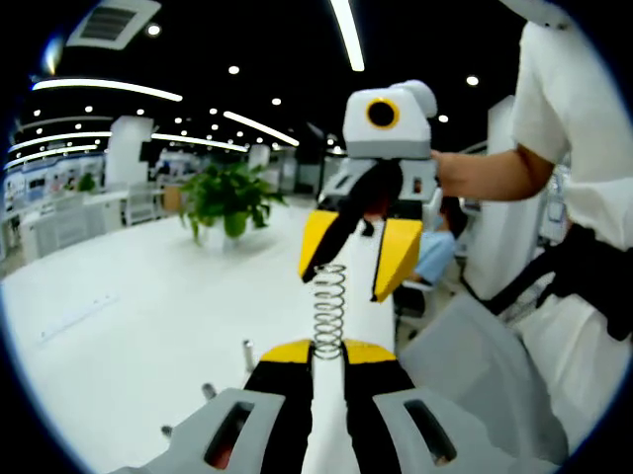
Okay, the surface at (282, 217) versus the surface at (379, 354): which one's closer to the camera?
the surface at (379, 354)
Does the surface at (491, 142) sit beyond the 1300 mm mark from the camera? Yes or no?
yes
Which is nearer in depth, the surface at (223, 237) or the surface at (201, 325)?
the surface at (201, 325)
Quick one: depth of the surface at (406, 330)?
around 1300 mm
